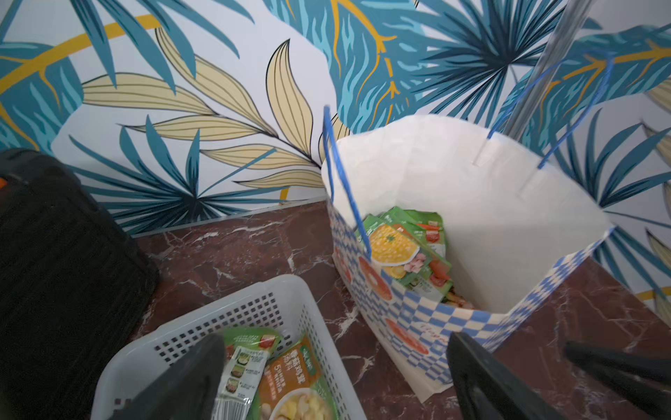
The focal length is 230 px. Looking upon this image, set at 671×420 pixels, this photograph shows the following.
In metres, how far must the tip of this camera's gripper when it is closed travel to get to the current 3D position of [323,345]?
0.243

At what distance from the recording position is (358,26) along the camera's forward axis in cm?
43.7

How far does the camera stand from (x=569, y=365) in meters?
0.382

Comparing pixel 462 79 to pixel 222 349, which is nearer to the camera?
pixel 222 349

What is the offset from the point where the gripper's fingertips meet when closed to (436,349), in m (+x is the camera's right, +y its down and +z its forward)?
(0.098, 0.076, 0.132)

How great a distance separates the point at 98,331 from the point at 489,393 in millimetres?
490

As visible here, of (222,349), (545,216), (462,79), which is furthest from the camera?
(462,79)

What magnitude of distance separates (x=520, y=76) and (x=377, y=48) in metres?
0.419

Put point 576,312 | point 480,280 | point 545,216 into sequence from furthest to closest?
point 576,312 > point 480,280 > point 545,216

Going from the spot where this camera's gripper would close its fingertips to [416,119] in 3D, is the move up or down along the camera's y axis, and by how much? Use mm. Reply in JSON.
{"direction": "up", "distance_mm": 177}

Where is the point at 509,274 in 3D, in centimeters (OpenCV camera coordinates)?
(25.2, 8.8, 34.0)

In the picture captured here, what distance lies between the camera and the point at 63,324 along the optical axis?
298mm

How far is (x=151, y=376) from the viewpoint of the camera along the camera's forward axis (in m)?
0.319

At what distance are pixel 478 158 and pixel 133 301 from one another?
1.983ft

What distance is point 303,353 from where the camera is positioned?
360 millimetres

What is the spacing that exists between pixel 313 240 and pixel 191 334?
0.921 feet

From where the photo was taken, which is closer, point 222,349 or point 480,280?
point 222,349

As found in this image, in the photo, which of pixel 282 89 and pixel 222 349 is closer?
pixel 222 349

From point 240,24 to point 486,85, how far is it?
1.900 feet

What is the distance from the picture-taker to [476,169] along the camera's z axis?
362 millimetres

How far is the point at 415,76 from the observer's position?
0.529 metres

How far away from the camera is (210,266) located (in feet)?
1.637

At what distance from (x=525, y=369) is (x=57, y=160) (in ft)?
2.379

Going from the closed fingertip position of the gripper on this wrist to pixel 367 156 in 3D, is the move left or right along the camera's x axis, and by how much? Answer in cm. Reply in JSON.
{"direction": "right", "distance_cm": 4.9}

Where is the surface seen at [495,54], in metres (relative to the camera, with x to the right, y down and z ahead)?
(0.375, -0.339, 0.549)

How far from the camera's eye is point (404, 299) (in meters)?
0.196

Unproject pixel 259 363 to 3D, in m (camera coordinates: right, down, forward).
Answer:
(-0.112, 0.215, 0.351)
